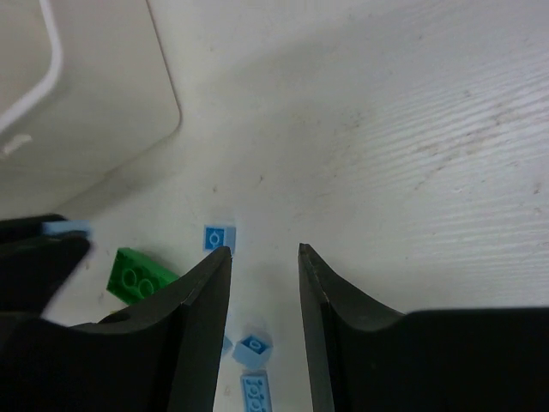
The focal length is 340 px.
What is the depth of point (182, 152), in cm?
22.5
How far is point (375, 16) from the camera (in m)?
0.176
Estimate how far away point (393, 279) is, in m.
0.169
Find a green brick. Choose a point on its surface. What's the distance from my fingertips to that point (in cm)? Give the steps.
Where the fingertips would meet: pixel (264, 252), depth ≈ 14.9 cm
Green brick: pixel (138, 276), depth ≈ 22.3 cm
Ahead = object depth − fingertip depth = 22.3 − 14.9 = 7.4 cm
Right of the fingertips ≈ -8.6 cm
Down from the fingertips ≈ 2.6 cm
Straight-line distance = √(ahead² + right² + down²) = √(7.4² + (-8.6)² + 2.6²) = 11.6 cm
